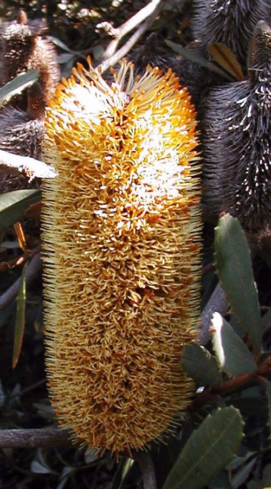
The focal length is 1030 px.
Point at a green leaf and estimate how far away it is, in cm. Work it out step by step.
Location: (237, 276)
Opposite edges: (223, 217), (257, 352)
Apparent size = sqrt((257 - 223)**2 + (352 - 217)**2) = 139 px
Actual size ~ 6.3 cm
Depth = focal length * actual size / apparent size = 1030 * 6.3 / 139 = 46.7 cm
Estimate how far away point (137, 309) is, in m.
0.463
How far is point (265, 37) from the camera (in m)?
0.512
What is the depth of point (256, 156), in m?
0.523
